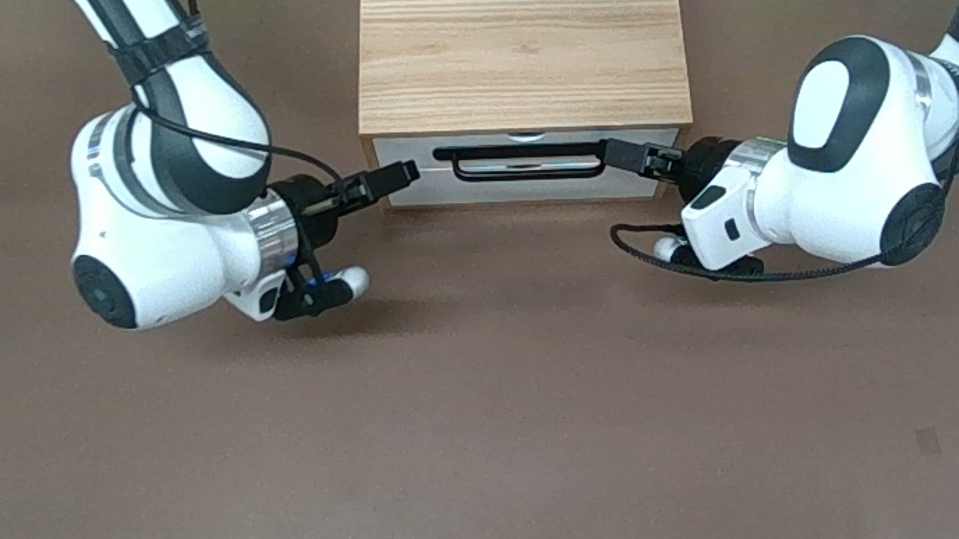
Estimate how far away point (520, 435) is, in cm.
105.2
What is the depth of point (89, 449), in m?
1.046
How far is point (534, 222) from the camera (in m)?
1.141
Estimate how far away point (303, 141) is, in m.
1.178
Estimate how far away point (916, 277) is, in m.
1.114
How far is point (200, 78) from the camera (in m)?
0.665
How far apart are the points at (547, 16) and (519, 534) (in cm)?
57.2
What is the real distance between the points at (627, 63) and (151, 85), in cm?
51.1
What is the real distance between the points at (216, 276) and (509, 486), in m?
0.446
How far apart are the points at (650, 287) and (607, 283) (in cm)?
5.3
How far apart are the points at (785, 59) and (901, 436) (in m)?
0.506
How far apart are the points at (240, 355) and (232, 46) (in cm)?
43.0
